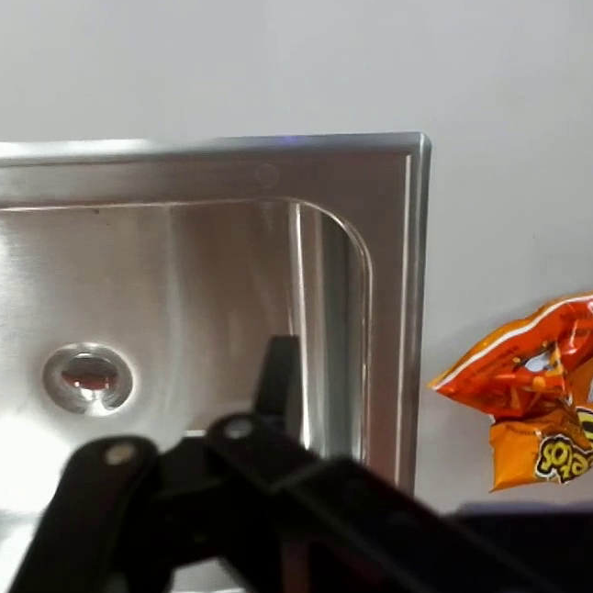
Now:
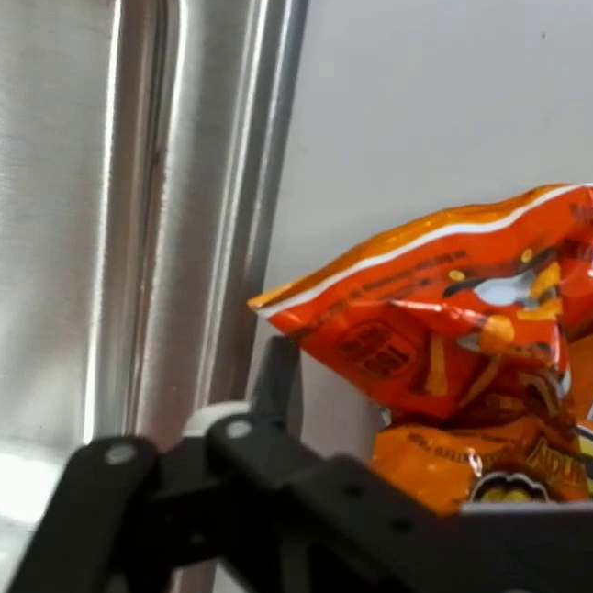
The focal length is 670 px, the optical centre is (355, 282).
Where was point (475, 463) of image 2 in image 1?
[539, 434]
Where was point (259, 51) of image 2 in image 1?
[407, 274]
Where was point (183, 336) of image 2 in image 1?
[386, 397]
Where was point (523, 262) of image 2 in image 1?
[544, 347]
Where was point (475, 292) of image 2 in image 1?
[526, 366]
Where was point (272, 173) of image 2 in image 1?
[419, 320]
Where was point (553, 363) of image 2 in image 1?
[563, 392]
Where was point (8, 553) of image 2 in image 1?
hidden
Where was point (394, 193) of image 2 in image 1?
[476, 316]
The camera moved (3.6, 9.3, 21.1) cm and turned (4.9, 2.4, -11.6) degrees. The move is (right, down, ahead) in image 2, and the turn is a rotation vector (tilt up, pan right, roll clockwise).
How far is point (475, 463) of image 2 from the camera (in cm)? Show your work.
In image 1: (539, 434)
Lens distortion: small
Corrected for the turn = (539, 434) rotated by (-4.9, -2.4, 11.6) degrees = (473, 525)
Disparity in y = 525 - 463 = 62 px
Pixels from centre = 525 - 282 = 243 px
Depth = (focal length * move down - pixels from centre * move ahead) / disparity = (670 * 9.3 - 243 * 21.1) / 62 = (6231 - 5127.3) / 62 = 1103.7 / 62 = 17.8 cm
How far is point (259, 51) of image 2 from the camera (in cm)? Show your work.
In image 1: (407, 274)
Lens distortion: small
Corrected for the turn = (407, 274) rotated by (-4.9, -2.4, 11.6) degrees = (374, 339)
Disparity in y = 339 - 51 = 288 px
Pixels from centre = 339 - 282 = 57 px
Depth = (focal length * move down - pixels from centre * move ahead) / disparity = (670 * 9.3 - 57 * 21.1) / 288 = (6231 - 1202.7) / 288 = 5028.3 / 288 = 17.5 cm
